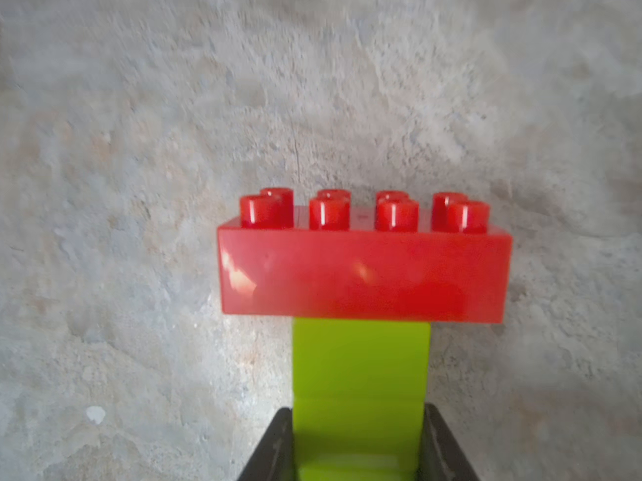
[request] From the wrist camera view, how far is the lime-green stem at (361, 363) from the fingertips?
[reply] approx 0.026 m
